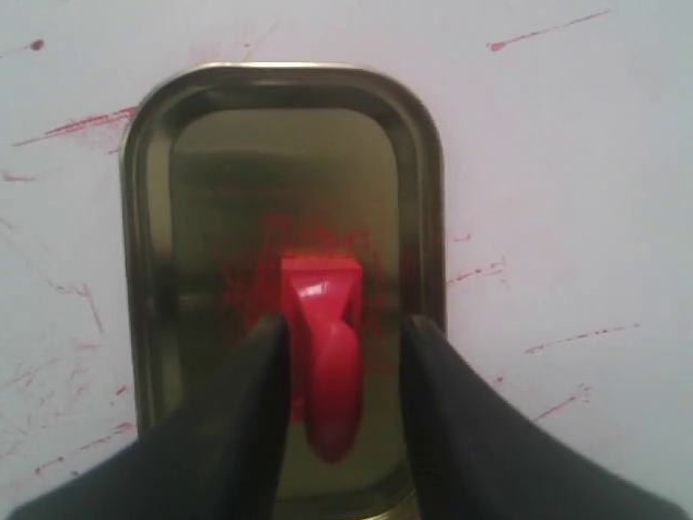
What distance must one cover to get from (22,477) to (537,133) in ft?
0.597

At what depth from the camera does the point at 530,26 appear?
164 mm

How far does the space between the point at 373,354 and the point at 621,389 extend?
0.081m

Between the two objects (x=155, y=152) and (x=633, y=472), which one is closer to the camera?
(x=155, y=152)

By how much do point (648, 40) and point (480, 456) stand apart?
6.14 inches

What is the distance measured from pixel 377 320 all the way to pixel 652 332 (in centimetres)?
8.8

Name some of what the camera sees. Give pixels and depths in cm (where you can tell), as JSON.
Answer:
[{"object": "shallow gold tin lid", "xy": [418, 161], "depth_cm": 15.9}, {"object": "red stamp", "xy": [320, 326]}]

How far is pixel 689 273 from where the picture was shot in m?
0.174

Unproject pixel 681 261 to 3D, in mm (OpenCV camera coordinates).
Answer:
(106, 0, 174)

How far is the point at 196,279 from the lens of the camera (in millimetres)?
153

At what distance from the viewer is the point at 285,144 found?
0.503ft

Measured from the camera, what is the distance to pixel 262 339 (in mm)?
114

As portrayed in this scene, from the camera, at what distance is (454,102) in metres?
0.162

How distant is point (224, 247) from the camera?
153mm

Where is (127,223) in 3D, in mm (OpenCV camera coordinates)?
(-61, -10, 150)

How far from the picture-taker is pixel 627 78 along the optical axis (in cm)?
16.8
